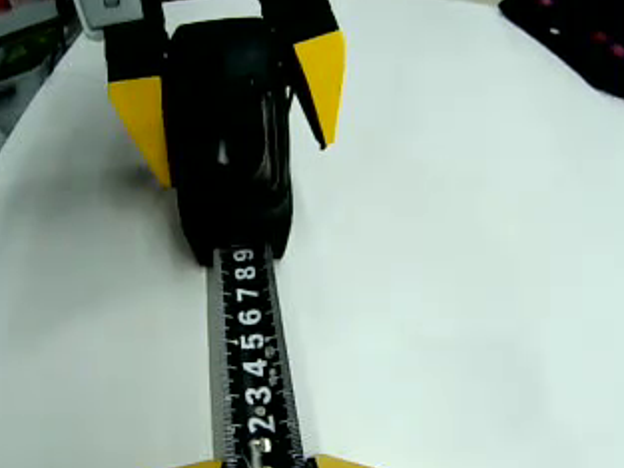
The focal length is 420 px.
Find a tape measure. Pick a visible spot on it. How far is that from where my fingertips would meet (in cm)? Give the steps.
Where the fingertips would meet: pixel (280, 444), depth ≈ 12.5 cm
Tape measure: pixel (256, 441), depth ≈ 11.7 cm
Forward = object depth − fingertip depth = 11.7 − 12.5 = -0.8 cm
Right of the fingertips ≈ -0.7 cm
Down from the fingertips ≈ -0.5 cm
Distance = √(forward² + right² + down²) = √((-0.8)² + (-0.7)² + (-0.5)²) = 1.2 cm
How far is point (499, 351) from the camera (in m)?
0.15
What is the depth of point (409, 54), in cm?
31.0
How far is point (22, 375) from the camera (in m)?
0.15
